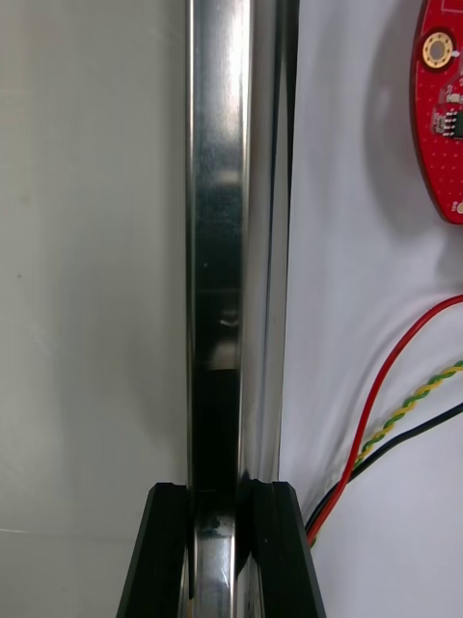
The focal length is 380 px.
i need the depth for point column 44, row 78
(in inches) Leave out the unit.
3.7

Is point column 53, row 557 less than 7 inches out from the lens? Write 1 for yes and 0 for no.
1

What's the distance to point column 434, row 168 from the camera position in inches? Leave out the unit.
3.2

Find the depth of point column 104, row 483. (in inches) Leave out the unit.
4.9

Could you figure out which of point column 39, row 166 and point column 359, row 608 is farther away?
point column 359, row 608

